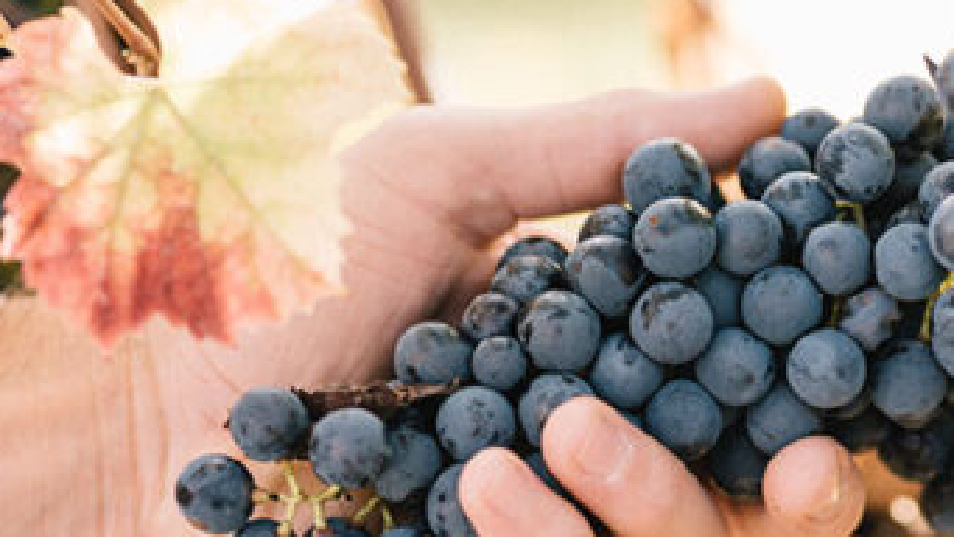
* **viewer distance to the bunch of grapes at (714, 345):** 0.372 m
* **the spot at (121, 116) depth value:** 0.341 m
* **Euclidean distance the dried leaf at (188, 146) to the bunch of grapes at (714, 345):** 0.100 m
* **camera range to the dried leaf at (188, 146):** 0.339 m
* **camera depth of the spot at (790, 351):** 0.372 m
